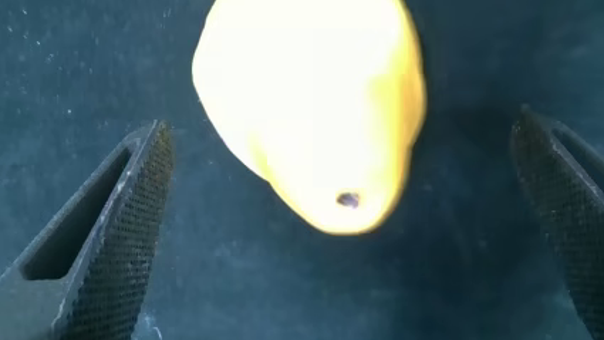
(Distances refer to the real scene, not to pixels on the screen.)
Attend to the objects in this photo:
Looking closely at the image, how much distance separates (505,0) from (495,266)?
112 millimetres

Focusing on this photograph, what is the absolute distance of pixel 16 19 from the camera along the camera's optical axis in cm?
16.2

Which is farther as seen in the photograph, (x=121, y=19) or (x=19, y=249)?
(x=19, y=249)

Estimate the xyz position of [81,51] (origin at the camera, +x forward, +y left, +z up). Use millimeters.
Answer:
(167, 81, 44)

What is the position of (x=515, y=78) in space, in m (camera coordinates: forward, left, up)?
(0.166, -0.078, 0.033)

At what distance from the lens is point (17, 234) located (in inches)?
7.92

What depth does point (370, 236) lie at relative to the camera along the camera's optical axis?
197 millimetres

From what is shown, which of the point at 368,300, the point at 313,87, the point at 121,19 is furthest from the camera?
the point at 368,300

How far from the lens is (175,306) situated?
217 mm

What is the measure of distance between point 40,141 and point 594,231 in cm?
18.7

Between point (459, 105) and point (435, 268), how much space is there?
74mm

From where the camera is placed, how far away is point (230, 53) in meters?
0.115

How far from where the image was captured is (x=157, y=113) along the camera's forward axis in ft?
0.577

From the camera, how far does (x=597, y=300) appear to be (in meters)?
0.088

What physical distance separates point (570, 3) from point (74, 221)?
6.53 inches

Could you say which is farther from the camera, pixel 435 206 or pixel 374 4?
pixel 435 206

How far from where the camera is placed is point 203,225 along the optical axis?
197mm

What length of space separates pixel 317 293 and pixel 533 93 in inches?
4.86

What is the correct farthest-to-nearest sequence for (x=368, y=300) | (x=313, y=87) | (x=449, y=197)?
(x=368, y=300) → (x=449, y=197) → (x=313, y=87)

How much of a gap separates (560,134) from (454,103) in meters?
0.068

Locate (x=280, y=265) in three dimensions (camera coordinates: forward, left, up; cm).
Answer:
(20.6, 0.9, -4.2)

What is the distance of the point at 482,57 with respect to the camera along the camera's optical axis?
0.163 meters

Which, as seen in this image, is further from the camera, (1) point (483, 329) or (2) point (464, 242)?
(1) point (483, 329)
